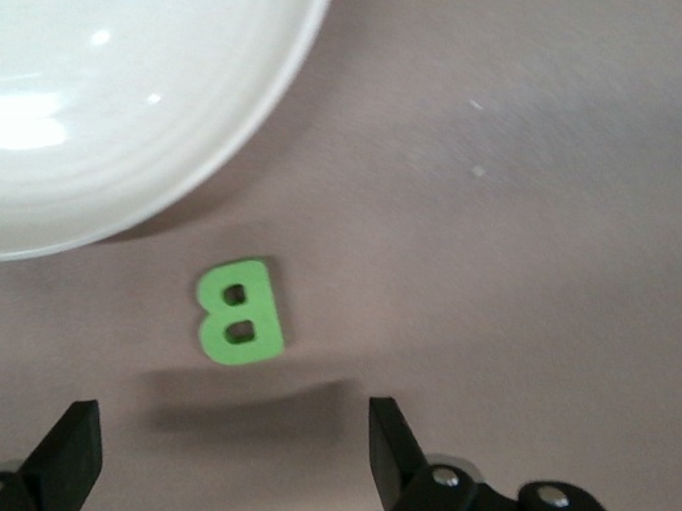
The side offset from the fingertips to the green letter seen at 240,328 works out to two millimetres to the right.
From where the picture was taken, the cream-white plate seen at 57,65 is about one hundred fifty-seven millimetres away.
With the gripper as reference, the cream-white plate seen at 57,65 sits to the left.
